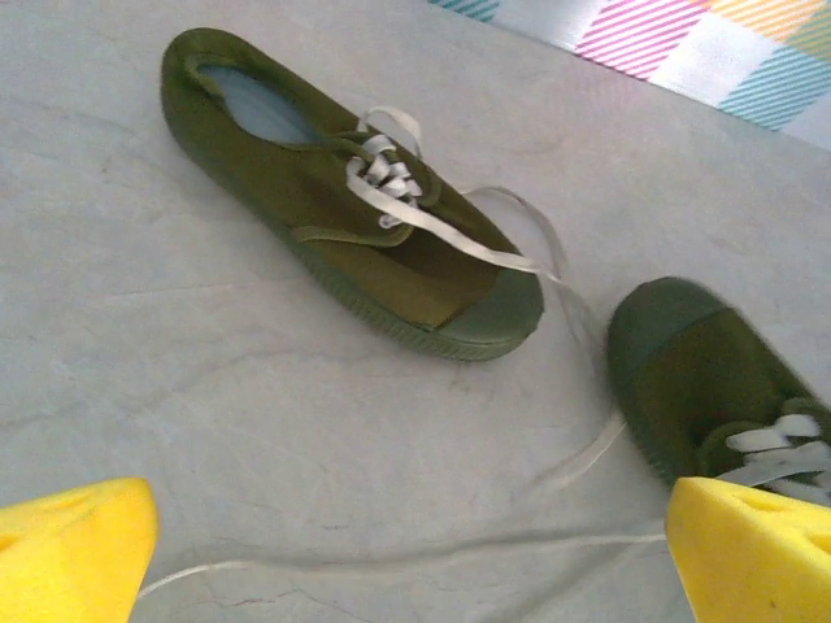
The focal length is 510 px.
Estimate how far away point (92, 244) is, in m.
0.271
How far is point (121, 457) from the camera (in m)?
0.235
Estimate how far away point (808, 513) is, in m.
0.076
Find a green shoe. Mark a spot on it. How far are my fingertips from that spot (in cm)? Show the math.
Where the fingertips would meet: at (412, 506), depth ~ 9.3 cm
Green shoe: at (714, 405), depth ~ 28.5 cm
Forward = object depth - fingertip depth = 28.5 - 9.3 = 19.2 cm
Right of the fingertips ~ 17.2 cm
Down from the fingertips ~ 1.7 cm
Total distance = sqrt(forward**2 + right**2 + down**2) = sqrt(19.2**2 + 17.2**2 + 1.7**2) = 25.8 cm
